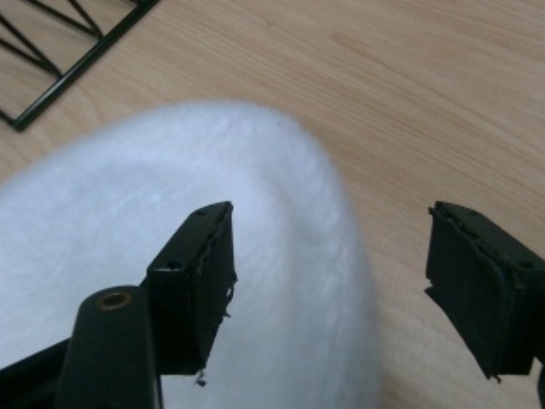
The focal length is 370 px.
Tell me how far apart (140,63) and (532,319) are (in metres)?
0.204

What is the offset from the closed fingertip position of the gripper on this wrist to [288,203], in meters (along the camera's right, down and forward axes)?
(-0.010, -0.007, 0.051)

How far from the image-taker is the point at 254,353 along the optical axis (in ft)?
0.468

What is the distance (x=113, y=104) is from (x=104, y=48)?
0.121ft

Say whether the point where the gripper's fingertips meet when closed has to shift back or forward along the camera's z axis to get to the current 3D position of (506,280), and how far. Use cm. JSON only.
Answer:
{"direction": "back", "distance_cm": 4.6}

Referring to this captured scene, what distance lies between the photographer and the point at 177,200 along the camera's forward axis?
16.9 cm

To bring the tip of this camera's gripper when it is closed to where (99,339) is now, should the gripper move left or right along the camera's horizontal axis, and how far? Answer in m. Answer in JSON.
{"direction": "left", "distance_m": 0.044}

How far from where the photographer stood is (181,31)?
0.680 ft

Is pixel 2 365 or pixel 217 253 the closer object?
pixel 217 253

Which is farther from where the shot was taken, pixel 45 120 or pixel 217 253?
pixel 45 120

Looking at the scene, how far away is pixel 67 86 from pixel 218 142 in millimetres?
88

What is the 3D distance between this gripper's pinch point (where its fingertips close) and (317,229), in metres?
0.043

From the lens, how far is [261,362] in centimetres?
14.1

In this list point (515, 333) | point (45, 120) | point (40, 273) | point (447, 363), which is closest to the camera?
point (515, 333)

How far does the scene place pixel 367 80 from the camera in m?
0.186

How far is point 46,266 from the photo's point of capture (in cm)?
16.3

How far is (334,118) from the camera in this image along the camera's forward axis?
179 mm

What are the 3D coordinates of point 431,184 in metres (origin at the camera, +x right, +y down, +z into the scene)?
(0.072, -0.009, 0.162)

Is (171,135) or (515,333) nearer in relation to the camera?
(515,333)

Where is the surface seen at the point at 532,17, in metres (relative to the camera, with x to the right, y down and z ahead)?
(0.144, -0.104, 0.193)

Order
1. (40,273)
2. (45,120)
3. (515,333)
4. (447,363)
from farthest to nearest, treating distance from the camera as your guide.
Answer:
(45,120) → (40,273) → (447,363) → (515,333)

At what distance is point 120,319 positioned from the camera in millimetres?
63

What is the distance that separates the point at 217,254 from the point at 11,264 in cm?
12.8

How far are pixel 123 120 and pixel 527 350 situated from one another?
186 mm

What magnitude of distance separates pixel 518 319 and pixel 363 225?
0.310ft

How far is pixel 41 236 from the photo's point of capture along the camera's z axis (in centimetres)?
16.9

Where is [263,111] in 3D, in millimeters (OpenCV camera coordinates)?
(-4, -45, 179)
